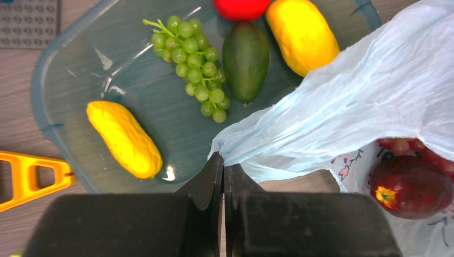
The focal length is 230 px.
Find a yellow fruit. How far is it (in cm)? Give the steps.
Position in the image: (131, 146)
Edges: (95, 100), (154, 175)
Apparent size = √((154 - 95)² + (175 - 100)²) = 95 px
True size ≈ 12.1 cm
Distance = focal length × true size / apparent size = 230 × 12.1 / 95 = 29.3 cm
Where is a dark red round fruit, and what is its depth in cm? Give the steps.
Position in the image: (411, 187)
Edges: (411, 156), (411, 219)
Apparent size = 219 - 156 = 63 px
True size ≈ 6.6 cm
Distance = focal length × true size / apparent size = 230 × 6.6 / 63 = 24.1 cm
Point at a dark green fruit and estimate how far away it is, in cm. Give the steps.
Position in the image: (244, 46)
Edges: (245, 22), (245, 103)
Apparent size = 103 - 22 = 81 px
True size ≈ 9.8 cm
Distance = focal length × true size / apparent size = 230 × 9.8 / 81 = 27.8 cm
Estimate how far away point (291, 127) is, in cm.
13.4
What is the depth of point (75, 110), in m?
0.283
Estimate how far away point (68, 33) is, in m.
0.251
